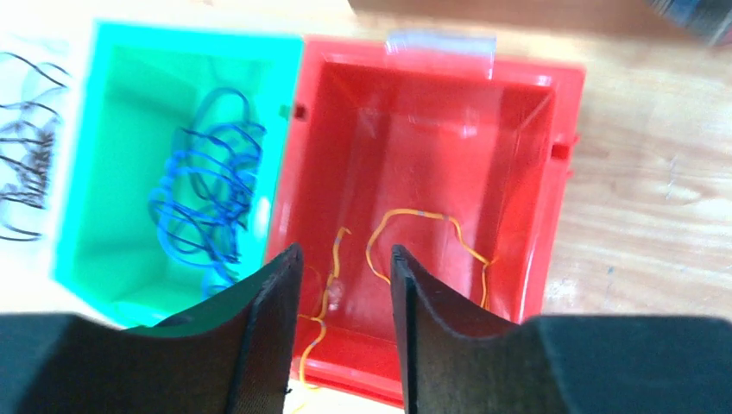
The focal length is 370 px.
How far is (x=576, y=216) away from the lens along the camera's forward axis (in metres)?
0.216

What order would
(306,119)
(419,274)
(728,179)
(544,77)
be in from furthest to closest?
1. (728,179)
2. (306,119)
3. (544,77)
4. (419,274)

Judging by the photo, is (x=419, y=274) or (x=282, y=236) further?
(x=282, y=236)

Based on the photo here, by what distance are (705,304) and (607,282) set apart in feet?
0.160

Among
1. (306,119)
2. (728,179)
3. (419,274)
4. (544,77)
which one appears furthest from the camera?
(728,179)

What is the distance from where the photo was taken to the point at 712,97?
0.662 feet

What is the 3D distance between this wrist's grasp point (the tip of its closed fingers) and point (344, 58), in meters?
0.087

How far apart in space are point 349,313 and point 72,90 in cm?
28.0

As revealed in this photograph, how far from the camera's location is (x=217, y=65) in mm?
199

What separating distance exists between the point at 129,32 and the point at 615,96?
27.0cm

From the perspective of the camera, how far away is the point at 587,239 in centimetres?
21.4

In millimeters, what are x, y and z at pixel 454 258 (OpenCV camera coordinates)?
(57, 33, 228)

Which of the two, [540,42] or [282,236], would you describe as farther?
[540,42]

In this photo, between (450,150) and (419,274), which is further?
(450,150)

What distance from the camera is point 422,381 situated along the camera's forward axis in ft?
0.242

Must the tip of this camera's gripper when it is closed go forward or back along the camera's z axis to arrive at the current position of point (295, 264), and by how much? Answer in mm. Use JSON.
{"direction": "back", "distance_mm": 22}

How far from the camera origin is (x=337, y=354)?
0.209 metres

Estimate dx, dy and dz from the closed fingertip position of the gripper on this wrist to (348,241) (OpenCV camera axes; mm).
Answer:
(-3, 4, 93)

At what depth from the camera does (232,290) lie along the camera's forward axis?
0.313ft

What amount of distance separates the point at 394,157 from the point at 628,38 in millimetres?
150

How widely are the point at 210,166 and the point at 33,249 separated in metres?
0.180

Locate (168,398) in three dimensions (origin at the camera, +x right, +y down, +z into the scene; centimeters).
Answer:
(-2.7, 2.7, 5.1)

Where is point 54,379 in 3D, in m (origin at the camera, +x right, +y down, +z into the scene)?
(-0.027, 0.015, 0.033)

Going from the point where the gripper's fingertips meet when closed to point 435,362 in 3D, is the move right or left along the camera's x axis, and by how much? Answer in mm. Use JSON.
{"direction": "right", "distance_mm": 18}

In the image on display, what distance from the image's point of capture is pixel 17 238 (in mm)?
305

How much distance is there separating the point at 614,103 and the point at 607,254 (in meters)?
0.088

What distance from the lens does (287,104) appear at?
172 mm
